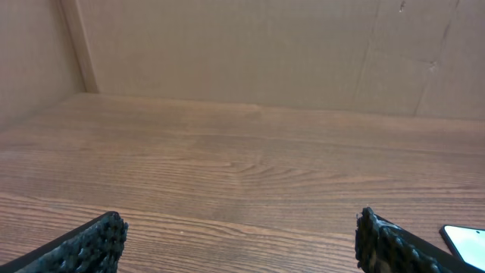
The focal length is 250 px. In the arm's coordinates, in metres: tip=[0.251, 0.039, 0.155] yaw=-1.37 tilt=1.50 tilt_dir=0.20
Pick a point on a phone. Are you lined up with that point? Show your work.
Phone: pixel (464, 238)
Where the gripper would land if lowered vertically: below the image
Offset right in the image ≈ 0.259 m
Offset up in the image ≈ 0.118 m
Image right, in the arm's axes = (cos(yaw), sin(yaw)) = (cos(-1.37), sin(-1.37)) = (0.199, -0.980)
Image up, in the arm's axes = (-sin(yaw), cos(yaw)) = (0.980, 0.199)
Move = offset right × image right + offset up × image up = 0.259 × (0.199, -0.980) + 0.118 × (0.980, 0.199) = (0.167, -0.230) m
New position = tip + move = (0.251, 0.039) + (0.167, -0.230) = (0.418, -0.191) m
Length of the move = √(0.167² + (-0.230)²) = 0.284 m
Lined up (within 0.02 m)? 0.284 ≥ 0.02, so no
